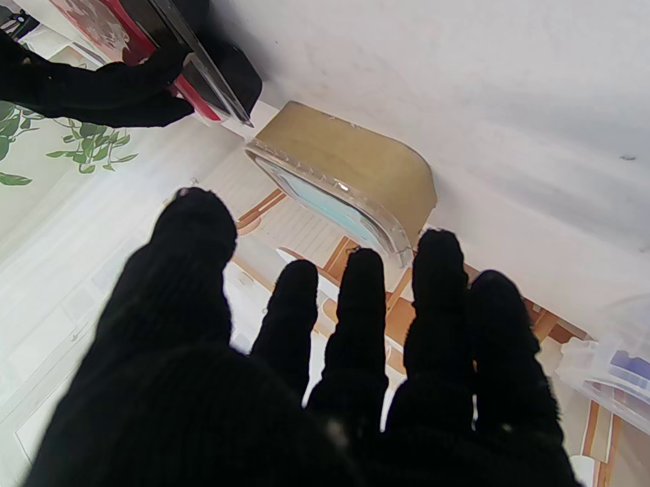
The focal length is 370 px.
Ranking point (121, 195) and point (445, 147) by distance from the camera, which comes out farther?
Answer: Farther: point (121, 195)
Need the closer of point (84, 282) and point (107, 145) to the camera.
Answer: Point (84, 282), I think.
Point (364, 177) — depth? (Unit: centimeters)
Answer: Depth: 25.4 cm.
Is the gap between the camera and point (353, 145) smaller than 60 cm? (Y/N)
Answer: Y
So how far away from us is point (353, 101) in this picture? (Unit: centimeters)
Answer: About 24.3 cm.
